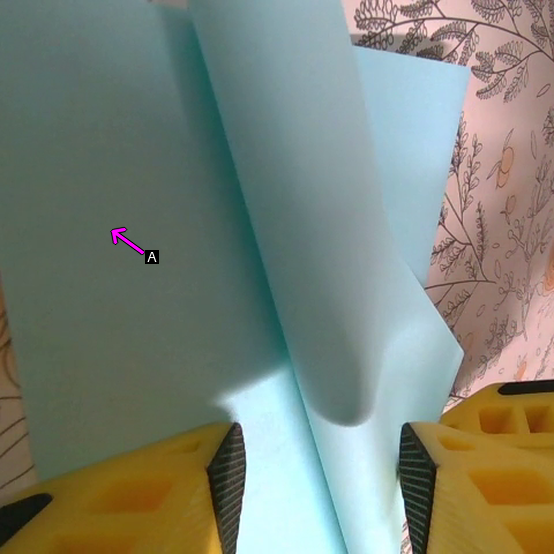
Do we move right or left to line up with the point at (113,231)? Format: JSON {"estimate": "left"}
